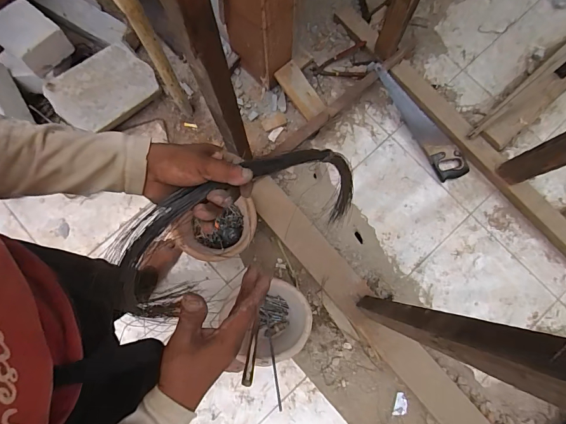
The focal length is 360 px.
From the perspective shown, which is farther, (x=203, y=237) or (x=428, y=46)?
(x=428, y=46)

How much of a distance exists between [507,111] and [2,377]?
1412 mm

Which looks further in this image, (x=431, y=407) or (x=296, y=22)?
(x=296, y=22)

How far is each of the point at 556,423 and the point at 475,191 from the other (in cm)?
75.2

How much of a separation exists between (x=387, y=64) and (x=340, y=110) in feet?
0.832

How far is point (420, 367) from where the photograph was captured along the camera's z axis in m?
1.147

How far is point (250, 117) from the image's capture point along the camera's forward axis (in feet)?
4.328

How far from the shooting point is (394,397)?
1.145 m

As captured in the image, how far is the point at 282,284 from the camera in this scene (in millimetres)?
1077

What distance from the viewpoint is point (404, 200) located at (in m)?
1.267

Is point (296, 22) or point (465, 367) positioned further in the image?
point (296, 22)

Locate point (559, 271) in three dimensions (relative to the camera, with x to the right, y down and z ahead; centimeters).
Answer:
(93.5, 20.1, 121.0)

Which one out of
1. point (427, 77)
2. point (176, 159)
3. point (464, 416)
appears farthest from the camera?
point (427, 77)

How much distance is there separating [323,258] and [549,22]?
4.158ft

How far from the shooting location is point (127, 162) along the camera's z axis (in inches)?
15.23

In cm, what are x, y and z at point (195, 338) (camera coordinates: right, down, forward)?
(-8.7, 12.6, 35.6)

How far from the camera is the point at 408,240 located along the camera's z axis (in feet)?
4.081

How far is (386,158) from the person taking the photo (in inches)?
51.03

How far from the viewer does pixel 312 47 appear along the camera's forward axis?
1.360 metres

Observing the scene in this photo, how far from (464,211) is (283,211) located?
0.638 metres

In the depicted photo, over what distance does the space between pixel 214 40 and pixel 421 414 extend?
1.198 metres

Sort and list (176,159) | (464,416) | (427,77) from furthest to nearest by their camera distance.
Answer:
1. (427,77)
2. (464,416)
3. (176,159)

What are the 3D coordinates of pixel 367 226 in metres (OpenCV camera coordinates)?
(0.297, 0.050, 1.255)
